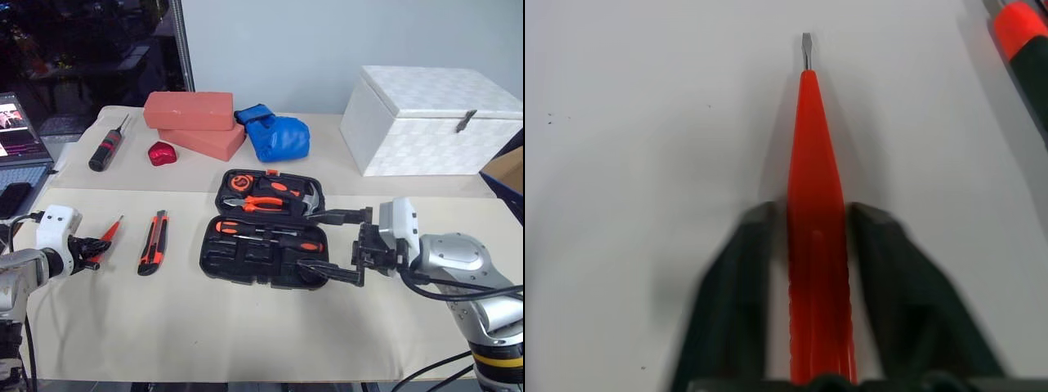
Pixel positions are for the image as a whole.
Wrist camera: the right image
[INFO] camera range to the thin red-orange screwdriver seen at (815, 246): 9 cm
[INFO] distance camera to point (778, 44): 11 cm
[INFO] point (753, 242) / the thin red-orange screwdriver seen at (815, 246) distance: 2 cm
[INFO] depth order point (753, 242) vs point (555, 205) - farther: Point (555, 205)
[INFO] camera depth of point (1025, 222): 10 cm
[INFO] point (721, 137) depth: 11 cm
